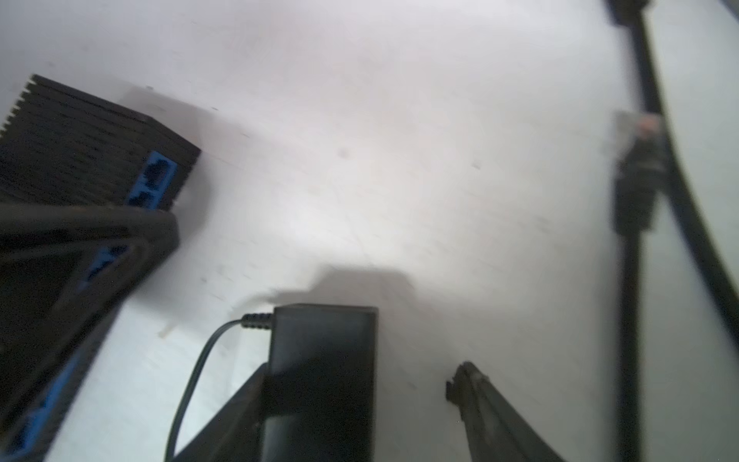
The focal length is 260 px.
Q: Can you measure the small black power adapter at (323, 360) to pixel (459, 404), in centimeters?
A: ~5.4 cm
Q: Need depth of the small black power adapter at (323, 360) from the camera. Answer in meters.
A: ~0.082 m
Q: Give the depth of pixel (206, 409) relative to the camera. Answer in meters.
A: ~0.103 m
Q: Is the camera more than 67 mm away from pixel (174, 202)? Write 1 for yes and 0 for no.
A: 1
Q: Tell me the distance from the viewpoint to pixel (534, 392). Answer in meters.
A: ~0.096 m
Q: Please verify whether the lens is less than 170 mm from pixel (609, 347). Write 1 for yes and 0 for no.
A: 1
